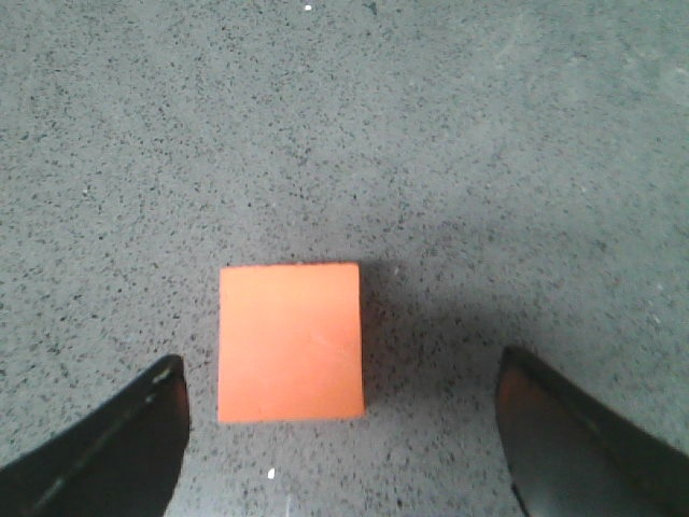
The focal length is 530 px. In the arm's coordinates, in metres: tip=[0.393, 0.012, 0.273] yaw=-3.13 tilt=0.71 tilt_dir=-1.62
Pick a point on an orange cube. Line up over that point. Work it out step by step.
Orange cube: at (291, 320)
Going straight down, the gripper lands at: (342, 412)
Error right in the image ≈ -0.021 m
Error up in the image ≈ 0.037 m
Image right, in the arm's axes = (cos(yaw), sin(yaw)) = (cos(-3.13), sin(-3.13)) = (-1.000, -0.012)
Image up, in the arm's axes = (-sin(yaw), cos(yaw)) = (0.012, -1.000)
Move = error right · image right + error up · image up = -0.021 · (-1.000, -0.012) + 0.037 · (0.012, -1.000) = (0.021, -0.037) m
New position = tip + move = (0.393, 0.012) + (0.021, -0.037) = (0.414, -0.025) m
Length of the move = √(0.021² + (-0.037)²) = 0.043 m
Already lined up (within 0.02 m)? 0.043 ≥ 0.02, so no
